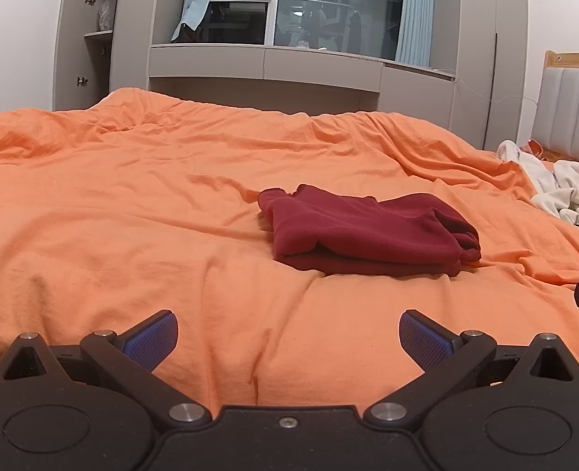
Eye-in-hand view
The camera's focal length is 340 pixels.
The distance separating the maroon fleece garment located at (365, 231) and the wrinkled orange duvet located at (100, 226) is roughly 22.6 cm.
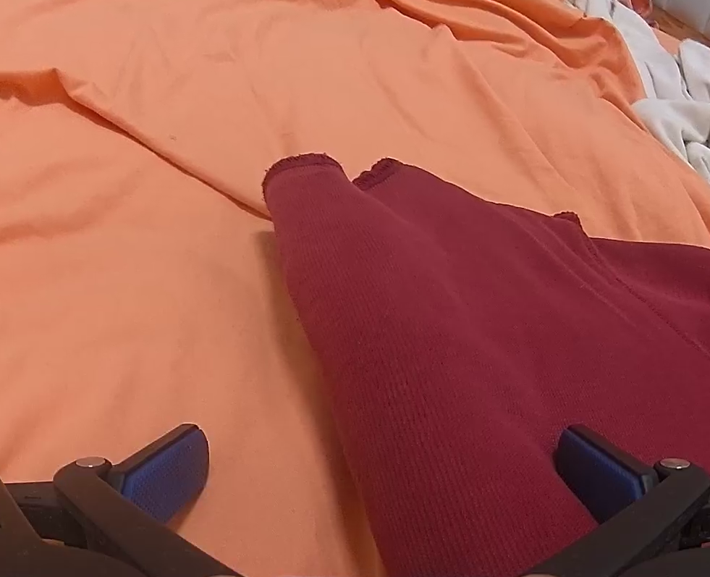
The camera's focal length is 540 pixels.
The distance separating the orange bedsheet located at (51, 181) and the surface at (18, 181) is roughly 1.9 cm.
